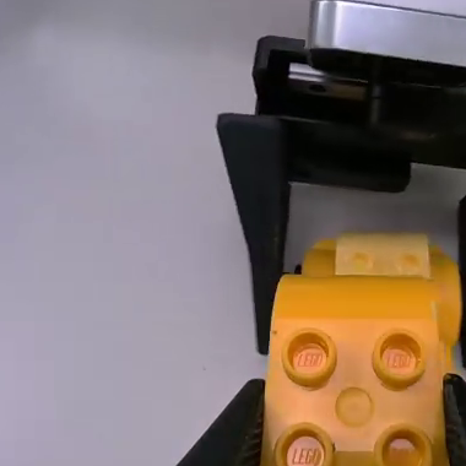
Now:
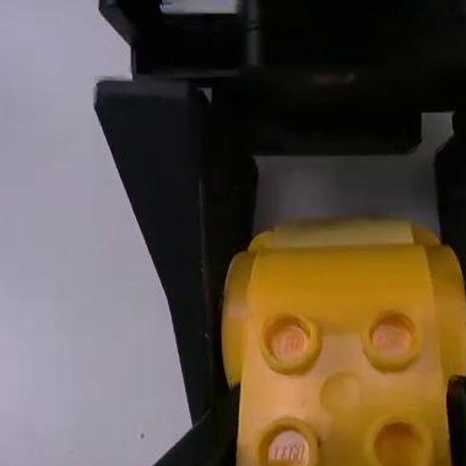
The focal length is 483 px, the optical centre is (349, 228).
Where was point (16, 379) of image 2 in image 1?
[117, 327]
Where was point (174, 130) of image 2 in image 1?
[278, 157]
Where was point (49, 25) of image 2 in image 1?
[154, 79]
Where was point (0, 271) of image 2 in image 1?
[109, 251]
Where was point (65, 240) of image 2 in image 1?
[158, 234]
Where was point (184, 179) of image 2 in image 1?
[278, 188]
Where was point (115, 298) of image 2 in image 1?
[193, 278]
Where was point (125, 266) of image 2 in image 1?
[202, 257]
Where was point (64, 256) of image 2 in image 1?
[156, 245]
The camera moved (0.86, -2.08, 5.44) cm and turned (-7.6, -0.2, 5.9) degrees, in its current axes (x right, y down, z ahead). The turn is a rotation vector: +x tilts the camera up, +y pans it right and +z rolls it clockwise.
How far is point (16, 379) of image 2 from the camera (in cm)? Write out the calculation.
Same point in image 1: (117, 327)
Lens distortion: too large to triangulate
Depth ≈ 13.5 cm
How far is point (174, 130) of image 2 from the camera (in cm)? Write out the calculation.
Same point in image 1: (278, 157)
Lens distortion: small
Corrected for the turn = (278, 157) rotated by (7.6, 0.2, -5.9) degrees = (267, 98)
Disparity in x = 267 - 174 = 93 px
Pixels from centre = 267 - 349 = -82 px
Depth = (focal length * move right - pixels from centre * move ahead) / disparity = (483 * 0.86 - (-82) * 5.44) / 93 = (415.38 - (-446.08)) / 93 = 861.46 / 93 = 9.3 cm
